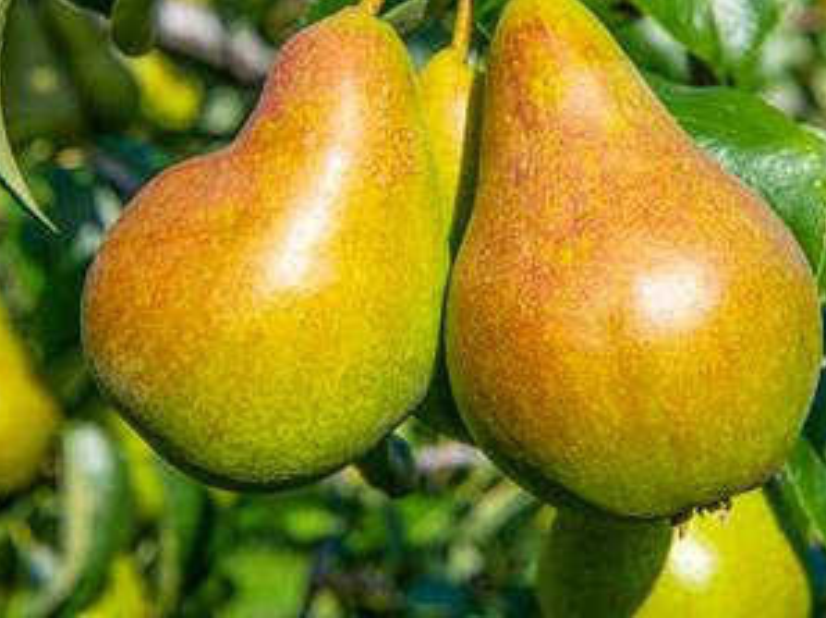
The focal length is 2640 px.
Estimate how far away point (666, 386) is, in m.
0.475
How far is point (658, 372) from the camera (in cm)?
47.4
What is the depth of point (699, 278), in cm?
47.7
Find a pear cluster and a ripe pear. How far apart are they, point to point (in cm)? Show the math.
Pear cluster: at (461, 278), depth ≈ 49.9 cm
Ripe pear: at (619, 286), depth ≈ 47.8 cm
Gap in the image plane ≈ 2.9 cm
Depth gap = 49.9 - 47.8 = 2.1 cm
Distance = sqrt(gap in the image plane^2 + depth gap^2) = sqrt(2.9^2 + 2.1^2) = 3.6 cm
